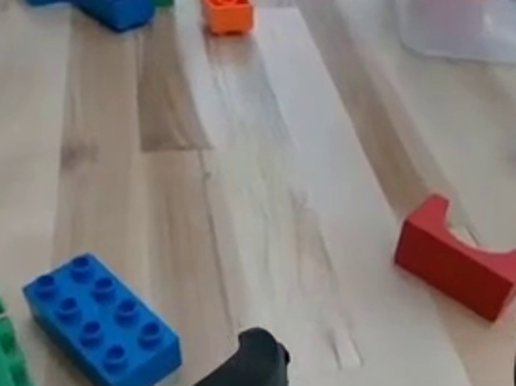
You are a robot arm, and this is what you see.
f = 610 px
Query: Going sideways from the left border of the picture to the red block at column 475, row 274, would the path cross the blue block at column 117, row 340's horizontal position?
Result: yes
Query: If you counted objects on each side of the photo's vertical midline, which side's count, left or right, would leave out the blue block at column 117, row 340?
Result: right
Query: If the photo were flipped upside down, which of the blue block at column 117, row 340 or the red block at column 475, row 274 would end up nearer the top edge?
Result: the blue block
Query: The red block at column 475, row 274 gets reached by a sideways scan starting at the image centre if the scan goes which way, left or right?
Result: right
